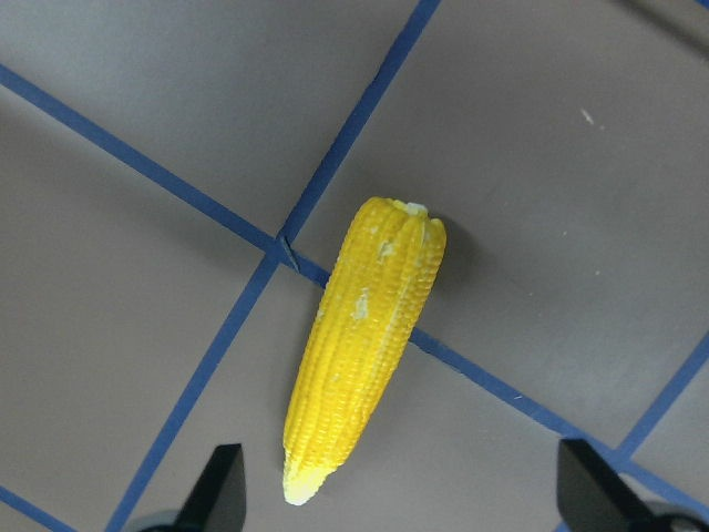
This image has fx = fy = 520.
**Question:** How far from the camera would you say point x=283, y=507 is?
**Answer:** Around 0.34m.

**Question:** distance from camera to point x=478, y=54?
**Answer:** Around 0.27m.

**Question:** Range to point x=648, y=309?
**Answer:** Around 0.29m.

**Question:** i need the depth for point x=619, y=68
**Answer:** Around 0.26m.

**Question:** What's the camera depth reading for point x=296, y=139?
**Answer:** Around 0.28m.

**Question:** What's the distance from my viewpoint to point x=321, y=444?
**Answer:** Around 0.30m.

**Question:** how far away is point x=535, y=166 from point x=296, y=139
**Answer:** Around 0.13m.

